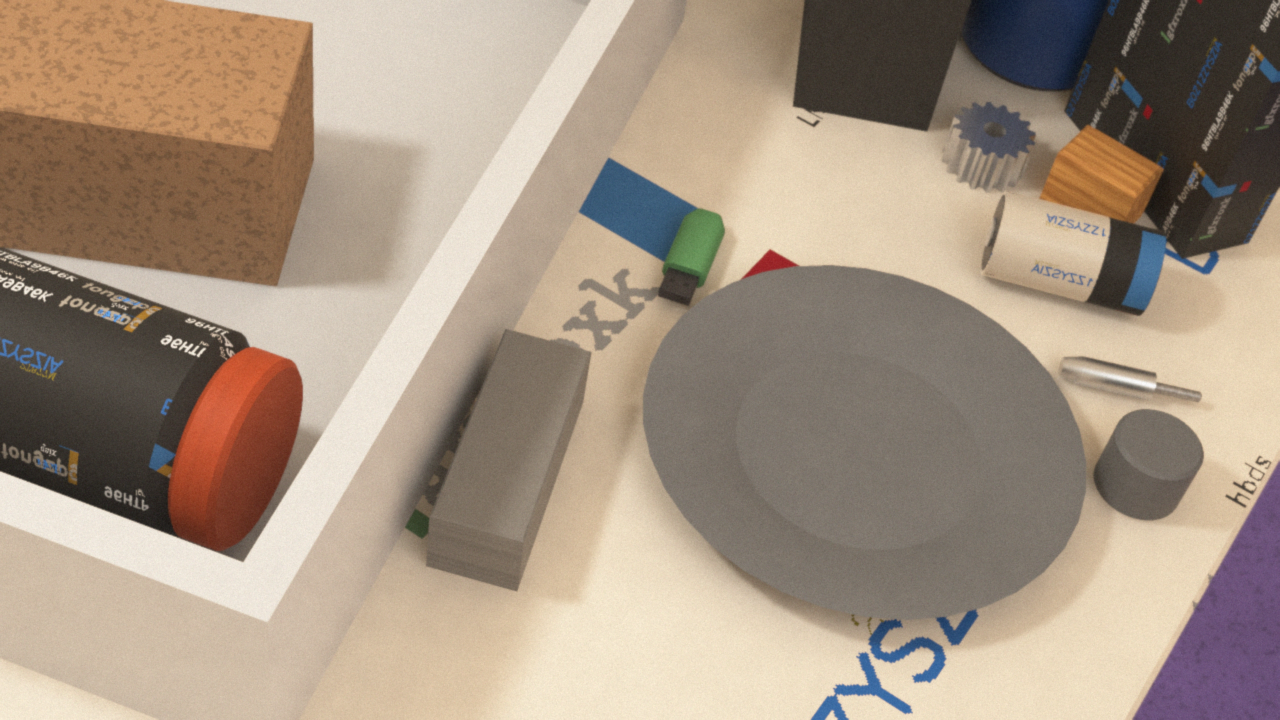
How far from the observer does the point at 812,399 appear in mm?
622

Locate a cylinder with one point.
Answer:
(1148, 464)

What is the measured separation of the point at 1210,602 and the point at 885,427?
103.5 cm

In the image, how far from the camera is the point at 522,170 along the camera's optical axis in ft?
1.889

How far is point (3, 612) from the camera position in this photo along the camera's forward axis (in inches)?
19.66

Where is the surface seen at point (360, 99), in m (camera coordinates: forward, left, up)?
(0.695, 0.109, 0.102)

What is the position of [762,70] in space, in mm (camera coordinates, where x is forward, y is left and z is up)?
(744, -51, 121)

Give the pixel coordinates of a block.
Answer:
(508, 460)

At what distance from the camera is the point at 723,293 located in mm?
636

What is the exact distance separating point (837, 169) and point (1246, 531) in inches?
40.88

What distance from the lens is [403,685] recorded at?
1.746 ft

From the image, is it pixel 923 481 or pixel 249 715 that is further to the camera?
pixel 923 481

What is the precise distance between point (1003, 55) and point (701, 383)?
234 mm

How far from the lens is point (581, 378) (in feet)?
1.915

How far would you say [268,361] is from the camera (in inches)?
20.69

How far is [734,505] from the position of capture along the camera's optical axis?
57.9 centimetres

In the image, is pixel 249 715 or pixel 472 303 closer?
pixel 249 715

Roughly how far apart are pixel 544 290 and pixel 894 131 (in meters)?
0.176

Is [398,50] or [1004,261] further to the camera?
[398,50]
